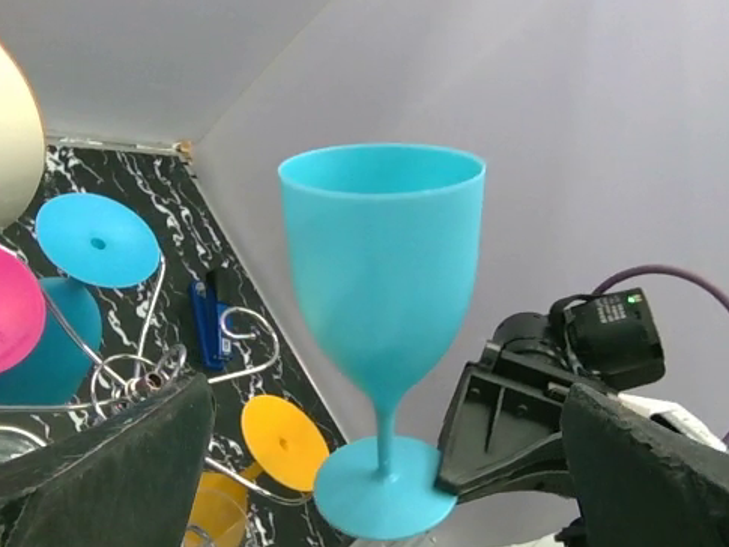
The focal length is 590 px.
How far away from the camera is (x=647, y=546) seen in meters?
0.093

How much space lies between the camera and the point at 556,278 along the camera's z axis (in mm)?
804

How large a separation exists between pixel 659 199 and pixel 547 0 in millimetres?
301

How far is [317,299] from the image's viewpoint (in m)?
0.228

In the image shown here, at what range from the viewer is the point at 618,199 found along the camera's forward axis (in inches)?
29.65

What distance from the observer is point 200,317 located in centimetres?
87.3

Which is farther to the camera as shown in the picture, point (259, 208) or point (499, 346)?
point (259, 208)

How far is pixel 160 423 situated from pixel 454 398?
0.249m

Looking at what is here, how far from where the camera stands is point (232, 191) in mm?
1106

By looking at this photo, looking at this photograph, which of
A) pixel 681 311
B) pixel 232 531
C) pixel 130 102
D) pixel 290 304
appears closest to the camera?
pixel 232 531

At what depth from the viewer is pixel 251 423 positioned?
14.85 inches

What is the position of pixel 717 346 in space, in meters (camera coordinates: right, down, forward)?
(0.436, 0.090, 0.700)

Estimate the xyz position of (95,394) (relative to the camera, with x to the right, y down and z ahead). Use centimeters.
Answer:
(-31.0, 14.0, 68.3)

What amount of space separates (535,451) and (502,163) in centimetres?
58.7

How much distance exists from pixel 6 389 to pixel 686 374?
0.728 metres

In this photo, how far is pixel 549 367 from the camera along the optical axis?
354 mm

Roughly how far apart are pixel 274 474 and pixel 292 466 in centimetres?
2.2

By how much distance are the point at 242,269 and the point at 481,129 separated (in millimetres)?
463

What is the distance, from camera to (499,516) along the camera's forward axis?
91.1 centimetres

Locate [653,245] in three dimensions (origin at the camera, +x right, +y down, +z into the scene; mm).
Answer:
(368, -36, 735)

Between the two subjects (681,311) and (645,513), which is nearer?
(645,513)

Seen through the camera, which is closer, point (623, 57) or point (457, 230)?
point (457, 230)

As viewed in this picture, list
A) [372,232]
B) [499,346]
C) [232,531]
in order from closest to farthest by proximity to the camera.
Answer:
[372,232], [499,346], [232,531]
